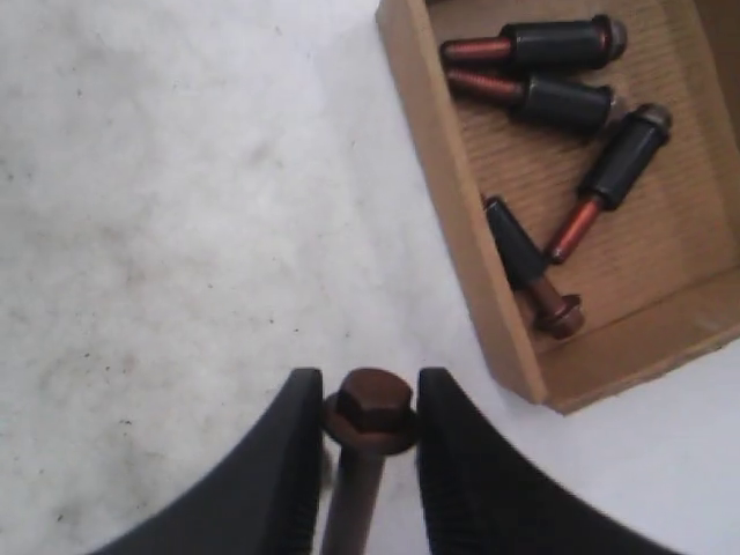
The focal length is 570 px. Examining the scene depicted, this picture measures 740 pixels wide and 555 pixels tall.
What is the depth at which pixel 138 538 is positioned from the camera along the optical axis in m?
0.062

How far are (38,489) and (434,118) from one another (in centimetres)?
18.2

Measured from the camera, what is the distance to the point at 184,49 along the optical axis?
20.2cm

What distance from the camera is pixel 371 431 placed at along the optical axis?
0.109 m

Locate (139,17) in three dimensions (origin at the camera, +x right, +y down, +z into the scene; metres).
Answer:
(-0.080, -0.081, 0.198)

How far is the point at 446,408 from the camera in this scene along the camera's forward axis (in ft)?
0.317

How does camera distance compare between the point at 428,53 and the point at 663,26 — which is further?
the point at 663,26

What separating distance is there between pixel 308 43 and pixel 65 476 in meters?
0.175

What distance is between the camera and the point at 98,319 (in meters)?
0.196

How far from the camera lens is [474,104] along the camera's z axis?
0.227m

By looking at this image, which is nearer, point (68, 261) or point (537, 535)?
point (537, 535)

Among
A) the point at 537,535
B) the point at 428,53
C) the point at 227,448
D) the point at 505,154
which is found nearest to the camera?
the point at 537,535

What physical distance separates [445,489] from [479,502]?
2.0 centimetres

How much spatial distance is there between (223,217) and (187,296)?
3.1 centimetres

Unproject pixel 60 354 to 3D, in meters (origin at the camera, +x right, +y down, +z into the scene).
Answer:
(-0.105, 0.035, 0.193)

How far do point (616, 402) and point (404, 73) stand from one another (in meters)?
0.164

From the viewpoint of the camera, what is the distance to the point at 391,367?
220mm

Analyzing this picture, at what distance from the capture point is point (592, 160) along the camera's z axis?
0.239m

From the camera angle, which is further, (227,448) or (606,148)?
(606,148)

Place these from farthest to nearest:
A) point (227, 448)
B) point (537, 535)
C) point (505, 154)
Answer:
point (505, 154) > point (227, 448) > point (537, 535)

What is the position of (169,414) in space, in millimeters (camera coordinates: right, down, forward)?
(-71, 58, 201)

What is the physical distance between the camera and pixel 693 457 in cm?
25.1

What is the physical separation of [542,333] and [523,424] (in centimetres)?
3.9
